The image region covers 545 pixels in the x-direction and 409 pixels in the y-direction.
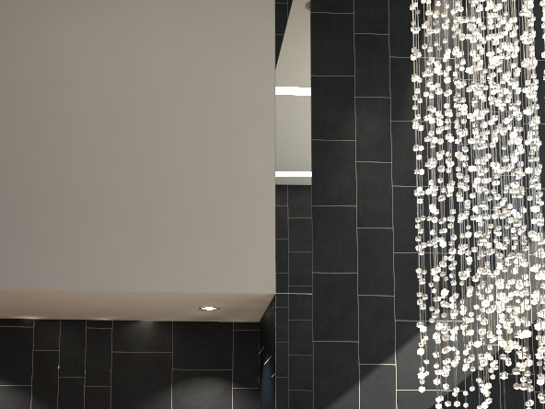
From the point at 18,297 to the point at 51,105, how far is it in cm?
160

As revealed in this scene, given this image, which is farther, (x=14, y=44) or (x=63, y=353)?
(x=63, y=353)

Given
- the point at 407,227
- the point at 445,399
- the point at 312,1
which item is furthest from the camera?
the point at 312,1

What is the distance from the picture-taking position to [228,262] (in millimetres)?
6423

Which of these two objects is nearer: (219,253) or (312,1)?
(219,253)

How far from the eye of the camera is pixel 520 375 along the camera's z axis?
641 centimetres

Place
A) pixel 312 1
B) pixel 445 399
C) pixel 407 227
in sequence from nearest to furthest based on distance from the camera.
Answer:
pixel 445 399, pixel 407 227, pixel 312 1

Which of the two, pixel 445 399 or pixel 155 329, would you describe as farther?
pixel 155 329

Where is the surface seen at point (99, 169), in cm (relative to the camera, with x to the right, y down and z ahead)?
(-141, -28, 655)

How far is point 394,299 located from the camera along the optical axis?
21.3 feet

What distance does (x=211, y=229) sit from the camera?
256 inches

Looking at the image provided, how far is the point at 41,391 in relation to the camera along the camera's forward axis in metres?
7.15

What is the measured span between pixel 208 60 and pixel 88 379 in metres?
3.05

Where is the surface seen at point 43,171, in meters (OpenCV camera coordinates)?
(-1.86, -0.27, 6.49)

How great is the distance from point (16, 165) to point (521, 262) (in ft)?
12.9

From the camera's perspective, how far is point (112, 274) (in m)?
6.29

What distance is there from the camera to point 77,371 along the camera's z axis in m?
7.25

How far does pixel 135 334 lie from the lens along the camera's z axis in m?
7.43

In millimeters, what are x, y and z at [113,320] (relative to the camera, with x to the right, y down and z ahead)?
(-1511, 1083, 7447)

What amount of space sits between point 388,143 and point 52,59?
9.39ft

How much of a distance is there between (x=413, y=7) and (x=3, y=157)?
3.33m

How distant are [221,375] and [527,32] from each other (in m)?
3.77

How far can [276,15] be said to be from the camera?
715 centimetres
